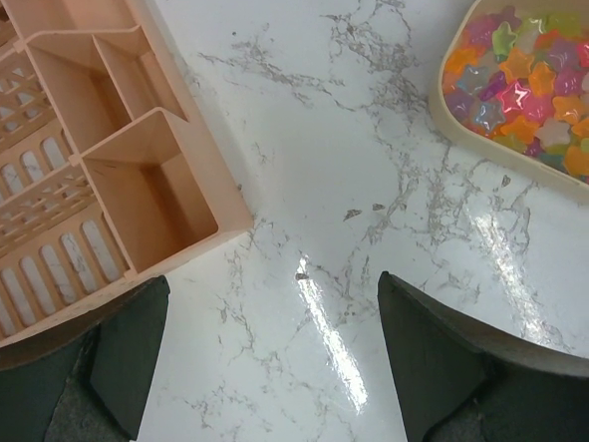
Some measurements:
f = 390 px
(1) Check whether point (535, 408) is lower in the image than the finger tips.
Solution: yes
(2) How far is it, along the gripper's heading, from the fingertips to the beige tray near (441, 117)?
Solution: about 15 centimeters
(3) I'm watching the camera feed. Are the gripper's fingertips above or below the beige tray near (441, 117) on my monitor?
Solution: below
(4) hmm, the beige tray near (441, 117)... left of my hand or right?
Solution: right
